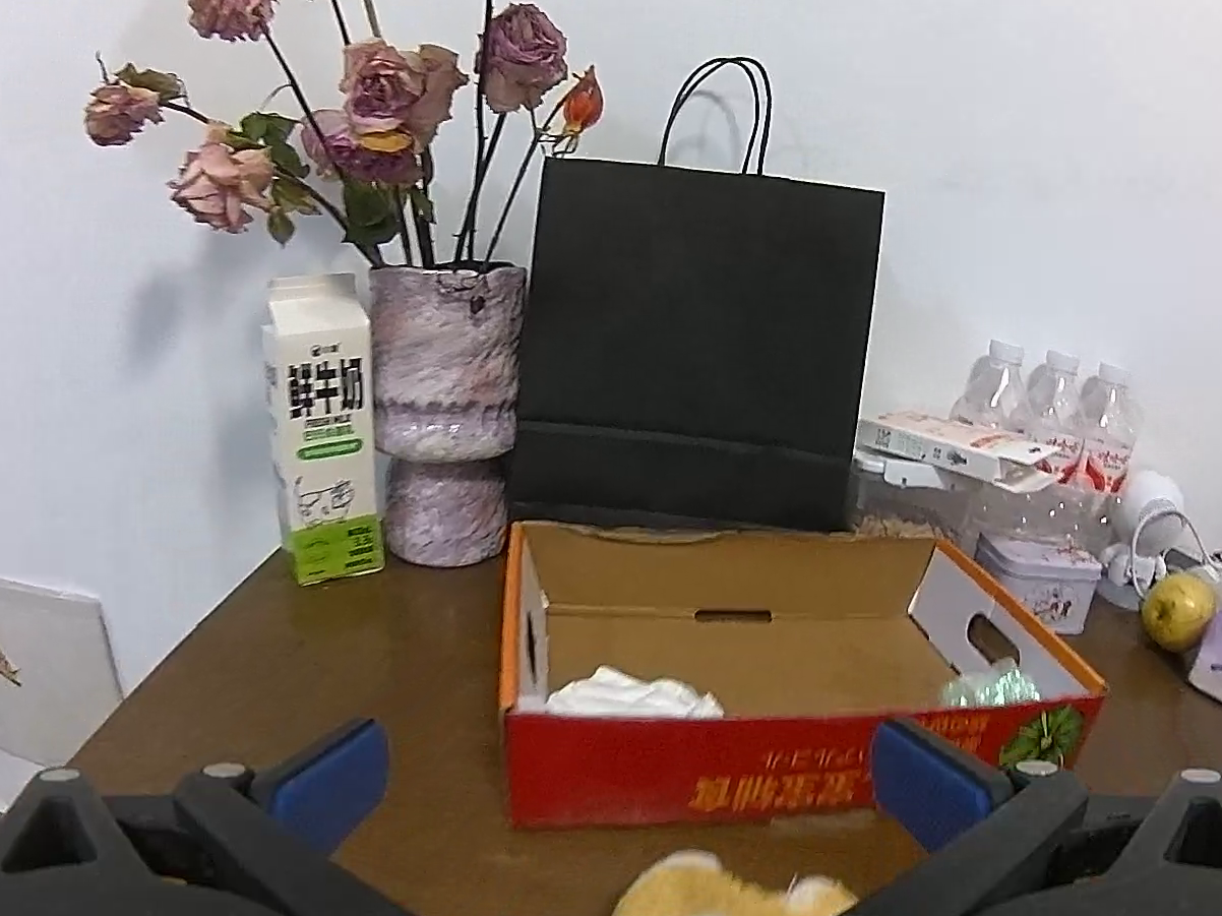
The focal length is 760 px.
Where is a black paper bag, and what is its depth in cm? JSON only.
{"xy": [698, 311], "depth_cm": 52.8}
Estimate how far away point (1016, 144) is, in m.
0.552
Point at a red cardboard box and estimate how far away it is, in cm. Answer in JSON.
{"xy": [817, 637], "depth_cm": 54.6}
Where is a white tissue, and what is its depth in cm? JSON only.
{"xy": [609, 692], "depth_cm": 43.8}
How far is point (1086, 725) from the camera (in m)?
0.362
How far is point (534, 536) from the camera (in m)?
0.522
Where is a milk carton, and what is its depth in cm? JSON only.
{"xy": [315, 344], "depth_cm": 49.5}
